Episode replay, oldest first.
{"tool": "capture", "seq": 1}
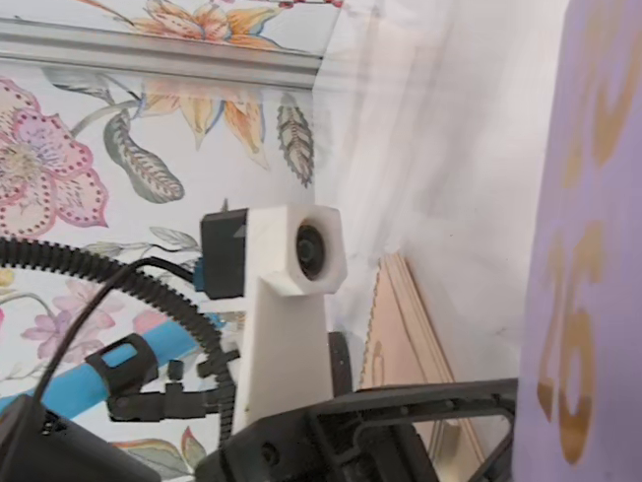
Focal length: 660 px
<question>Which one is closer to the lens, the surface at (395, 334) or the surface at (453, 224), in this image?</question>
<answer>surface at (453, 224)</answer>
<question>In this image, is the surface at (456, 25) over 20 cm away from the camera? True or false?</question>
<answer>true</answer>
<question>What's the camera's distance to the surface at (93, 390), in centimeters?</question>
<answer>58.8</answer>
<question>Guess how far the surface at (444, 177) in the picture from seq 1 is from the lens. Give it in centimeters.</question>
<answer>32.4</answer>
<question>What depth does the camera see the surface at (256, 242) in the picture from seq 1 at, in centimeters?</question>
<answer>24.4</answer>
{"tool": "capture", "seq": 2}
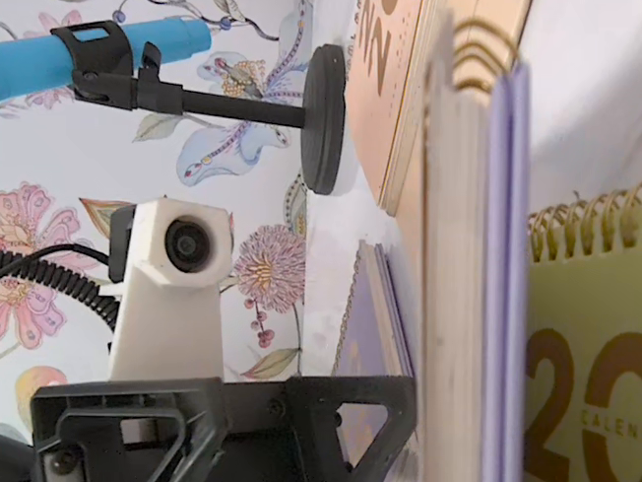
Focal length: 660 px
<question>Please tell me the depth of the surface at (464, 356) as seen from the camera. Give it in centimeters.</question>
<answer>6.8</answer>
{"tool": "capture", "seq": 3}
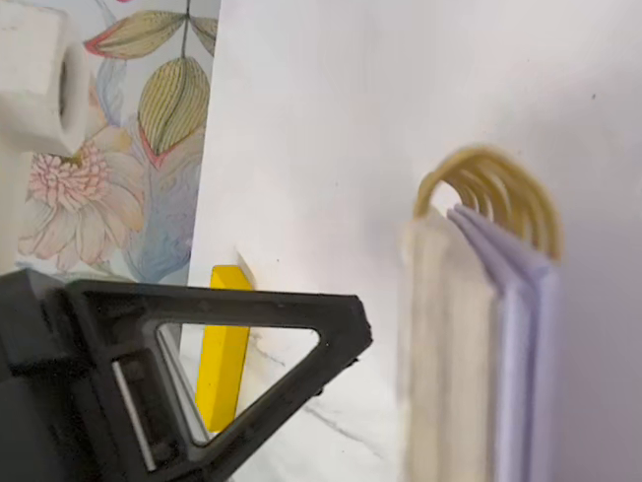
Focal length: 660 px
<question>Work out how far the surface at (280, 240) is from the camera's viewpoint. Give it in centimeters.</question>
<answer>33.9</answer>
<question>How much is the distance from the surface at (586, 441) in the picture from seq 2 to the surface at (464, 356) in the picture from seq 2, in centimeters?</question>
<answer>8.4</answer>
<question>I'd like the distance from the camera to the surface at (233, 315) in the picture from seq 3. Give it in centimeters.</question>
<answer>19.2</answer>
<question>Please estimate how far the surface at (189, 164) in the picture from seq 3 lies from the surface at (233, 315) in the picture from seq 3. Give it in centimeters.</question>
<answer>34.3</answer>
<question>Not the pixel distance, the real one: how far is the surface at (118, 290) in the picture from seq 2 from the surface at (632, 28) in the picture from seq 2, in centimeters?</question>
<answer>20.0</answer>
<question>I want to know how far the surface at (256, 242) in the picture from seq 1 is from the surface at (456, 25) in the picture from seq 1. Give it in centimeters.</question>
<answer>14.4</answer>
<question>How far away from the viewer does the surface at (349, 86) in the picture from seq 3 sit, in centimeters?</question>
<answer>27.9</answer>
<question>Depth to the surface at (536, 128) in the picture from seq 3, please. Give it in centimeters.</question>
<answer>18.4</answer>
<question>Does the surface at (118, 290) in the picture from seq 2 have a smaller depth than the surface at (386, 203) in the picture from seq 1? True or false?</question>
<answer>true</answer>
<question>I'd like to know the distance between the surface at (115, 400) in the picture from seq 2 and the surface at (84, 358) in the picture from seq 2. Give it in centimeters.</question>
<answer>56.9</answer>
